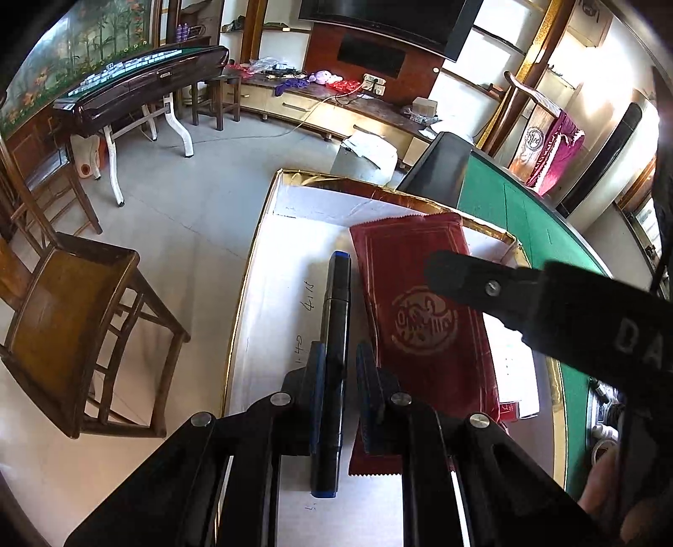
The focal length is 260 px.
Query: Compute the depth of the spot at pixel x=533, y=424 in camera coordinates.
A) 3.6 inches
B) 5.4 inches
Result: B) 5.4 inches
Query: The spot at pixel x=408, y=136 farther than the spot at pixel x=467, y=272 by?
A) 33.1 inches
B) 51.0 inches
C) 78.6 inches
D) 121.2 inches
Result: B) 51.0 inches
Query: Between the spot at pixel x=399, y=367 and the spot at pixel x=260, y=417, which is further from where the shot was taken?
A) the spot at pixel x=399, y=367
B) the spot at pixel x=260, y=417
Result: A) the spot at pixel x=399, y=367
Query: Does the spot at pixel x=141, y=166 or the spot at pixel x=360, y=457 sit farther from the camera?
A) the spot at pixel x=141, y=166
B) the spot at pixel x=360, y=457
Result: A) the spot at pixel x=141, y=166
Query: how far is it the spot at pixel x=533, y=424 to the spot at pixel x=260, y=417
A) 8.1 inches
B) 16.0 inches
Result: A) 8.1 inches
